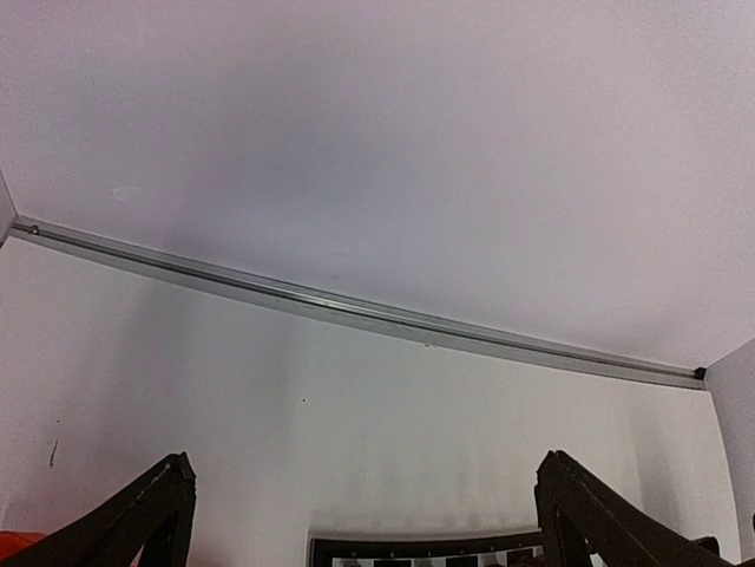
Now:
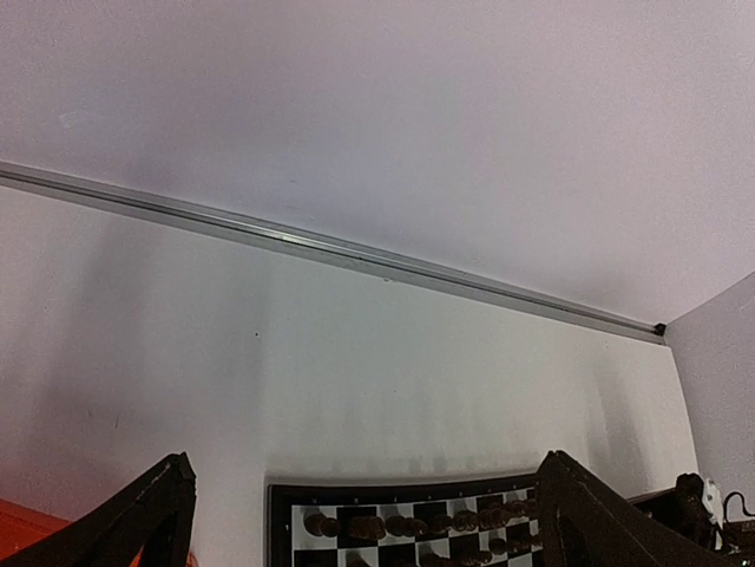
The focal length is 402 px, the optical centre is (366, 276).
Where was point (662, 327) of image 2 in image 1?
[702, 371]
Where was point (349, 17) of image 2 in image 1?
[384, 103]
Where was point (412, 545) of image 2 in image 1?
out of view
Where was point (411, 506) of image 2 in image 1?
[443, 559]
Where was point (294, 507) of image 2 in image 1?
[334, 559]
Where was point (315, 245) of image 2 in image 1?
[359, 311]
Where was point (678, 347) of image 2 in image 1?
[718, 391]
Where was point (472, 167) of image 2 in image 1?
[507, 237]
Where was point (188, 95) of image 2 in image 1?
[233, 175]
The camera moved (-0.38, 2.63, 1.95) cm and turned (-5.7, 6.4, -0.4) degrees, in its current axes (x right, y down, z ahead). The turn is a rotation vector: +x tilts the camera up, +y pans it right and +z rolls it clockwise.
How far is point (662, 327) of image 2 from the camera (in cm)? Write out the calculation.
Same point in image 1: (702, 371)
Lens distortion: too large to triangulate
Estimated depth: about 66.2 cm
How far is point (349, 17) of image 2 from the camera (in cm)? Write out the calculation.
Same point in image 1: (384, 103)
Lens distortion: too large to triangulate
Estimated depth: about 22.6 cm
